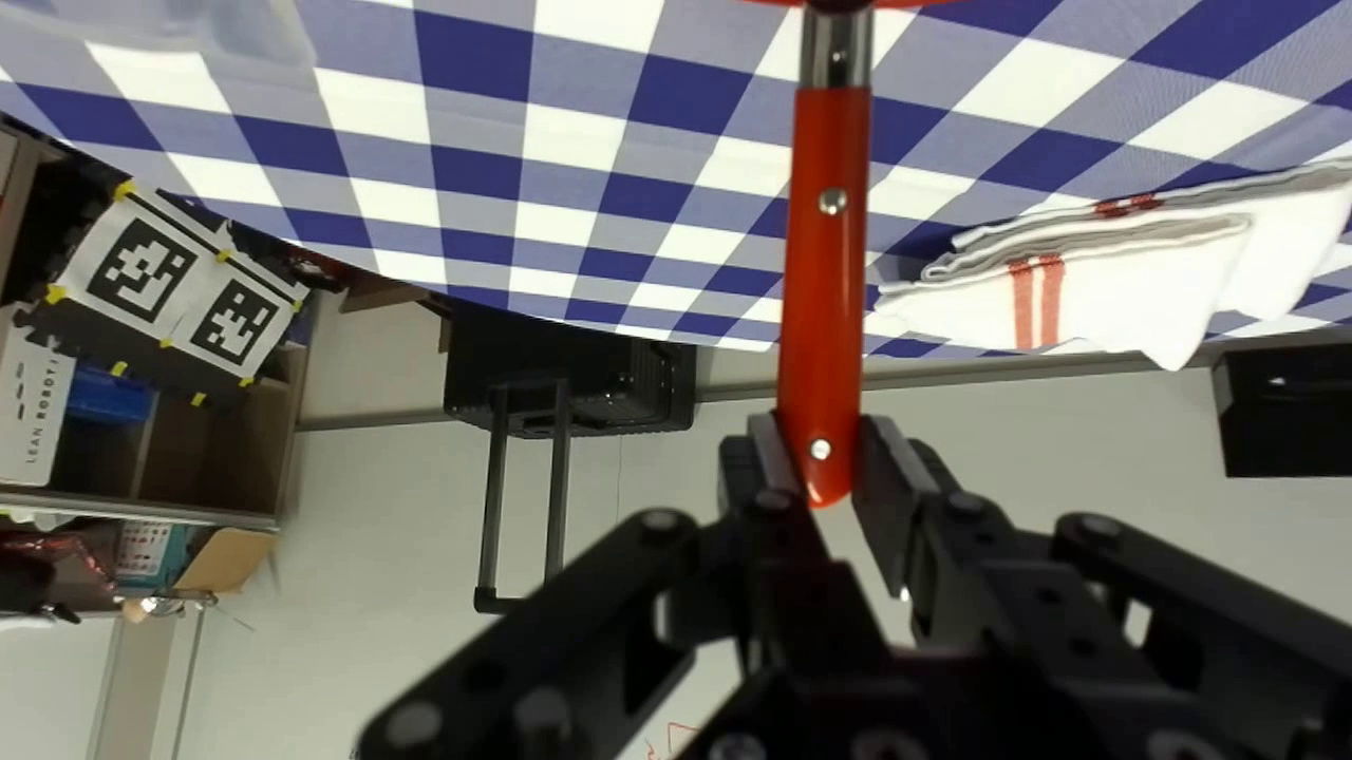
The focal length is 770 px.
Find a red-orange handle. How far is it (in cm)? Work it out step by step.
Position in the image: (828, 186)
Opposite edges: (784, 294), (862, 298)
Size in pixels = sqrt((862 - 784)^2 + (298 - 294)^2) = 78 px
Physical size ≈ 1.6 cm
Depth = focal length * physical size / size in pixels = 770 * 1.6 / 78 = 15.8 cm
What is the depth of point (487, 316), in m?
1.342
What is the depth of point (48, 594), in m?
1.628
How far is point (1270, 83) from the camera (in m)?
0.274
